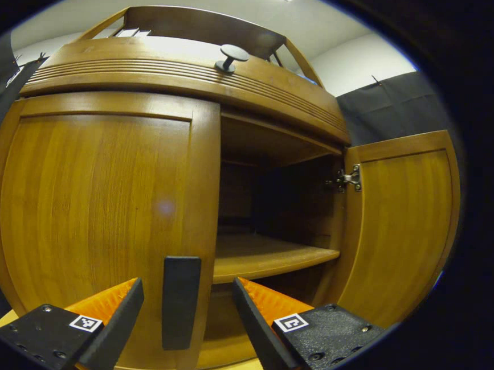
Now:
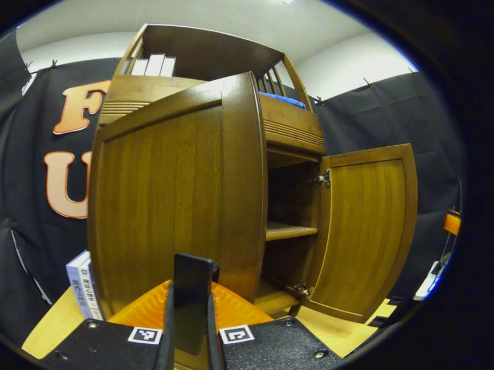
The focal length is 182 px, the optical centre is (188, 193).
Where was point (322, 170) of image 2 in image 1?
[348, 166]
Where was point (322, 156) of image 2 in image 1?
[346, 147]
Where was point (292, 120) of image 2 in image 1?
[304, 93]
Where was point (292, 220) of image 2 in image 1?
[303, 238]
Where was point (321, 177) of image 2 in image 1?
[347, 176]
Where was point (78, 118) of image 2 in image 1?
hidden
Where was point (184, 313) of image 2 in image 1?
on the gripper
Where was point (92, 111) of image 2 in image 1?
hidden
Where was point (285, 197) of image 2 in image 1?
[293, 206]
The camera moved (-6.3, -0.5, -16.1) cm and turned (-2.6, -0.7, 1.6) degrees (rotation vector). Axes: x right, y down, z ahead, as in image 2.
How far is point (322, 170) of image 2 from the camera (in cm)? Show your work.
In image 1: (348, 166)
Lens distortion: too large to triangulate
Depth ≈ 38.9 cm
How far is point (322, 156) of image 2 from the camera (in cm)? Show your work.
In image 1: (346, 147)
Lens distortion: too large to triangulate
Depth ≈ 39.0 cm
